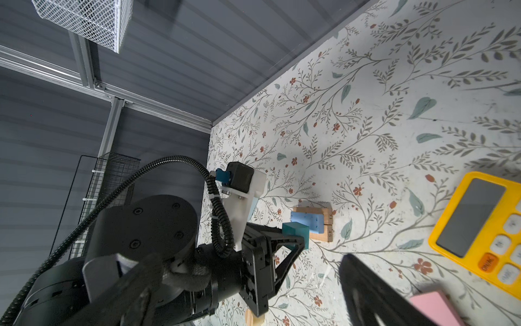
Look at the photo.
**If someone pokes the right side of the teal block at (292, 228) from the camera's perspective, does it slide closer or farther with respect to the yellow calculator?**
farther

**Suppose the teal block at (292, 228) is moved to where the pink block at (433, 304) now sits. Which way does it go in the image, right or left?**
right

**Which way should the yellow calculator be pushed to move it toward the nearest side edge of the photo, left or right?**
right

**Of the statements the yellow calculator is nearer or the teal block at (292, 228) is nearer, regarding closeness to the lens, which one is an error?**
the teal block is nearer

